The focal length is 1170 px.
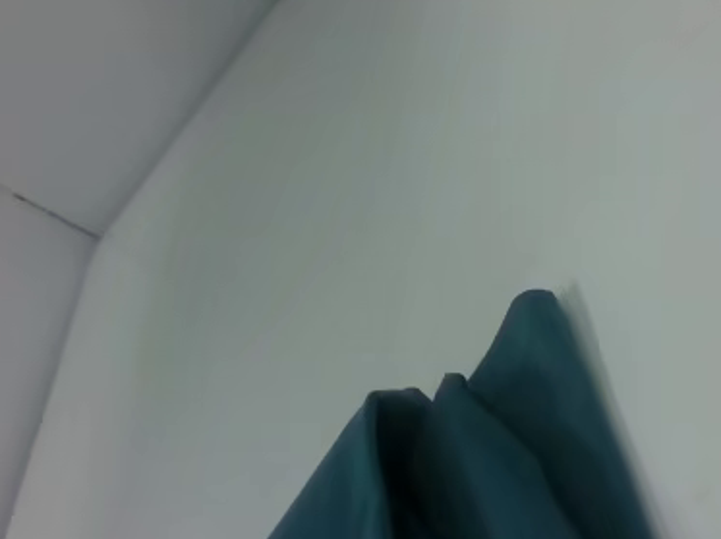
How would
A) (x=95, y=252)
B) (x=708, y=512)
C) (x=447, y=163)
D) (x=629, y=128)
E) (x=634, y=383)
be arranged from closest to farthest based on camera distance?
(x=708, y=512), (x=634, y=383), (x=629, y=128), (x=447, y=163), (x=95, y=252)

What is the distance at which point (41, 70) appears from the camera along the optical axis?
111.3 centimetres

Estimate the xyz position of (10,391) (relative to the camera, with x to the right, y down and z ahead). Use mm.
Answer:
(-332, 116, 1111)

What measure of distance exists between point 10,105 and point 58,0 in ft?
0.44

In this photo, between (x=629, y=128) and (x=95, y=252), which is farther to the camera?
(x=95, y=252)

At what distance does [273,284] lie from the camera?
27.93 inches

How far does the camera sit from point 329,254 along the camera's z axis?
2.124ft

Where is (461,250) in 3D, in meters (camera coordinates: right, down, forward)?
(0.044, -0.008, 0.507)

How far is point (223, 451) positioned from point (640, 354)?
1.098 feet

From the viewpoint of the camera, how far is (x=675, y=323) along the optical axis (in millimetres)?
355

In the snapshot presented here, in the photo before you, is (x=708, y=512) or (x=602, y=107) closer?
(x=708, y=512)

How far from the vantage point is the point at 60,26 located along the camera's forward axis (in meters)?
1.08

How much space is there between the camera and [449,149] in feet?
1.88

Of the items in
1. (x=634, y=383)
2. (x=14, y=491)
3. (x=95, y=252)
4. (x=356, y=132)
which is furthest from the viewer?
(x=95, y=252)

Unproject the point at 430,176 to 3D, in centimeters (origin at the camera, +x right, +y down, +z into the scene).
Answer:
(3.4, -4.5, 57.5)

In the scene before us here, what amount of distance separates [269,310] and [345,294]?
3.99 inches

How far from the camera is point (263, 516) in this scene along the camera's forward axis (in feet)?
1.82

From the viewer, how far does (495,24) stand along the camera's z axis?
1.958 ft

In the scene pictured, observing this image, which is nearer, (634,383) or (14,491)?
(634,383)

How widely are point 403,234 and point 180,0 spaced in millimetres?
564

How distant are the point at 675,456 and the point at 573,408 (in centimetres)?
5.4

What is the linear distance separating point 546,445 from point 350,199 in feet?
1.00

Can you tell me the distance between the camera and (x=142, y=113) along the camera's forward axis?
1.15 meters
